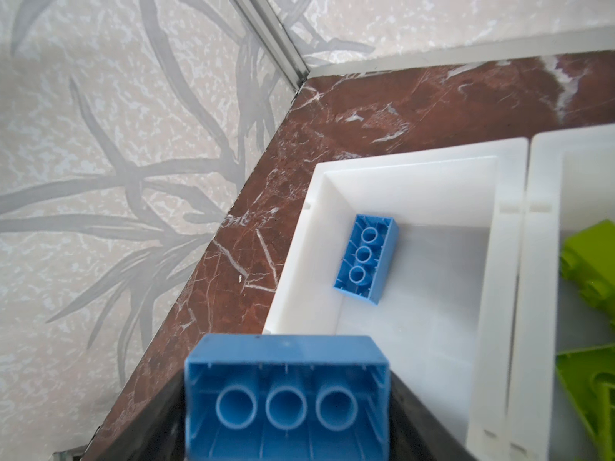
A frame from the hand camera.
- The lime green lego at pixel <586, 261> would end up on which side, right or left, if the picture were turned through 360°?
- right
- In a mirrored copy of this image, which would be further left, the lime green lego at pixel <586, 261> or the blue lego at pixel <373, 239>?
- the lime green lego
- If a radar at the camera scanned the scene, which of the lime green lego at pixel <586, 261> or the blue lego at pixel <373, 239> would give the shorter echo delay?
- the lime green lego
